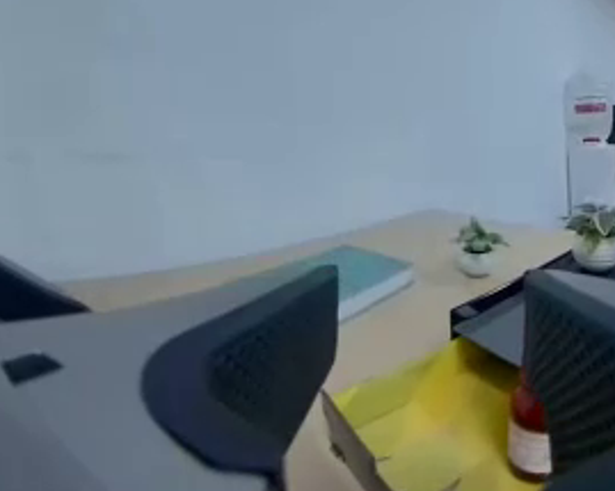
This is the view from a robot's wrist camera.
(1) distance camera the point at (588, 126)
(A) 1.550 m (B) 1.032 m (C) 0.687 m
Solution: A
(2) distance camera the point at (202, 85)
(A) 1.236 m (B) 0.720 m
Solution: B
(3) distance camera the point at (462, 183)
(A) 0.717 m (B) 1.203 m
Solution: B
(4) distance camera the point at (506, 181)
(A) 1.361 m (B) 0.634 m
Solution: A
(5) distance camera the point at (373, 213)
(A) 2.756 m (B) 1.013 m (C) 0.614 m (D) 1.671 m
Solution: B
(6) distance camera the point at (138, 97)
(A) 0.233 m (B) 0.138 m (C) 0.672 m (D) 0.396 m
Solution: C
